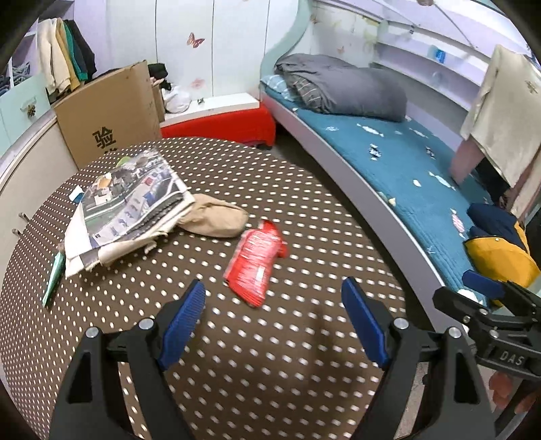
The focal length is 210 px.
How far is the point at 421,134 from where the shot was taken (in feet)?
3.753

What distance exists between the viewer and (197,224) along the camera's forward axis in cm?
17.1

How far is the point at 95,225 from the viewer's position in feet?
0.451

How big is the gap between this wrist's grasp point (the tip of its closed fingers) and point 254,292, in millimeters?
19

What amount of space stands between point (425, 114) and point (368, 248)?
1.845 meters

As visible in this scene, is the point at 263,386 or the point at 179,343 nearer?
the point at 179,343

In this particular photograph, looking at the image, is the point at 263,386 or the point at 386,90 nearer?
the point at 263,386

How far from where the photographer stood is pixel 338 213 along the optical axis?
0.673 ft

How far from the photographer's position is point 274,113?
4.342ft

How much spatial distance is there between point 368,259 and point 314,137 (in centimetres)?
92.0

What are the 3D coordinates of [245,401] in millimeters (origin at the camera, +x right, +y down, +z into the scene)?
(-18, 116, 101)

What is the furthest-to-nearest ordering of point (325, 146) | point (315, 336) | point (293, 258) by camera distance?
point (325, 146) → point (293, 258) → point (315, 336)

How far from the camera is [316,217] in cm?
20.1

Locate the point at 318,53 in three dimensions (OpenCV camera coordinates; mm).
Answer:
(373, -1427, 1256)

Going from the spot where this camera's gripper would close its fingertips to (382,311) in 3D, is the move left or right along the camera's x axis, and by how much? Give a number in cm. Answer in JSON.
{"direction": "right", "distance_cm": 5.0}

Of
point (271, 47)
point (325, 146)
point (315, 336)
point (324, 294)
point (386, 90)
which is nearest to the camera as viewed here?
point (315, 336)

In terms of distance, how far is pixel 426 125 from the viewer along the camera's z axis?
1253 mm

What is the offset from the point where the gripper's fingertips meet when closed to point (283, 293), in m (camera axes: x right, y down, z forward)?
(0.008, 0.017, 0.022)

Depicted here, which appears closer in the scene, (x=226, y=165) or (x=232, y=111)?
(x=226, y=165)

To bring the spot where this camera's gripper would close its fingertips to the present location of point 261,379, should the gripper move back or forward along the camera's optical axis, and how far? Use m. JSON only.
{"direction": "back", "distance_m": 0.019}

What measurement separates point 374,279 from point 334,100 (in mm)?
1143

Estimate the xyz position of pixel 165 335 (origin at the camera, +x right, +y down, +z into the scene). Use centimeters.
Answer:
(-4.2, 4.3, 6.6)

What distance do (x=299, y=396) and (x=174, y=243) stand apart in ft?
0.529

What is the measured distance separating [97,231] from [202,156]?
0.546ft

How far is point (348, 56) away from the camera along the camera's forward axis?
51.96 inches

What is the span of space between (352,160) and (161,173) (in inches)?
30.58

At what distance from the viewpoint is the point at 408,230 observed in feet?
1.924
